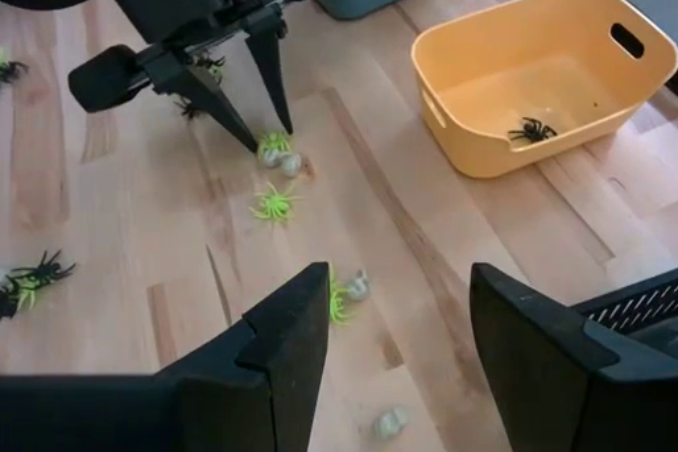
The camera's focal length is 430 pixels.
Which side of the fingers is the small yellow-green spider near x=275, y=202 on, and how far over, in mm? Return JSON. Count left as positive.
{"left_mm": 76}
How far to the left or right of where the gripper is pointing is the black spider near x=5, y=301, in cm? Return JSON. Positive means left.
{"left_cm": 24.5}
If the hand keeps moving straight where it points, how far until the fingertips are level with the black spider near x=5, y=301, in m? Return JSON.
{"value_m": 0.140}
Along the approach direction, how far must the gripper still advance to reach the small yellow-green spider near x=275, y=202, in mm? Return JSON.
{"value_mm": 185}
